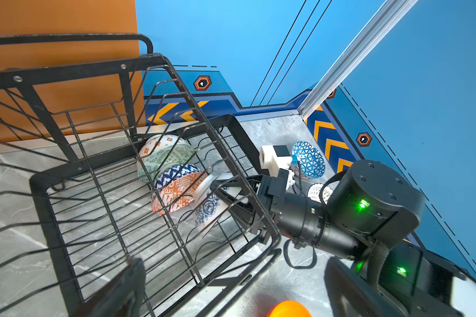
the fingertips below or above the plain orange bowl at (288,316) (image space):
Above.
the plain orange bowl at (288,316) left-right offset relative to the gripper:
Right: 102 mm.
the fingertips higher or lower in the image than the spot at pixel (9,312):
Higher.
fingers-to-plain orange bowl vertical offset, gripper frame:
Down: 319 mm.
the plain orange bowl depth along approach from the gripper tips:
132 mm.
